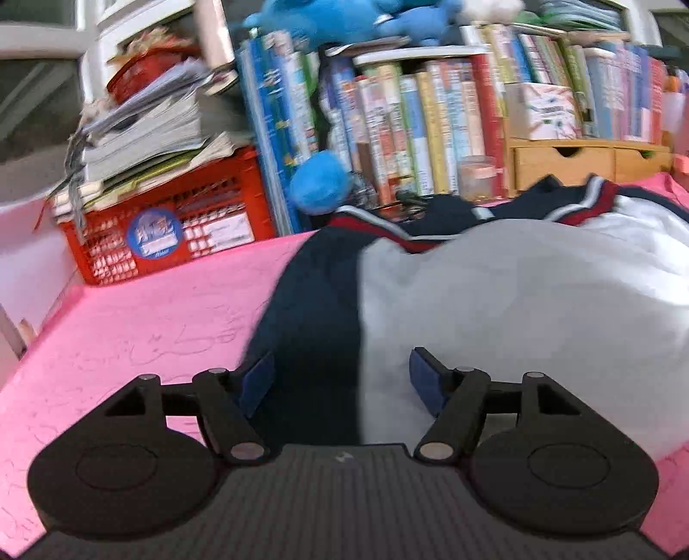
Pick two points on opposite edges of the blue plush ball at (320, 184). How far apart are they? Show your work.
Real size ~ 7.1 cm
Endpoints: (296, 205), (342, 167)
Size in the image = sqrt((342 - 296)**2 + (205 - 167)**2) = 60 px
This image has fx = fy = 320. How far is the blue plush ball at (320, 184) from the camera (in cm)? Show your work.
Distance = focal length * real size / size in the image = 320 * 7.1 / 60 = 37.9 cm
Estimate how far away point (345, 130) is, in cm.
41.7
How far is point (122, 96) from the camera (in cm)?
35.9
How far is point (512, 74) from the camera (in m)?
0.406
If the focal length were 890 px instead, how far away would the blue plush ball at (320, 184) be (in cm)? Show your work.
Distance = focal length * real size / size in the image = 890 * 7.1 / 60 = 105.3 cm
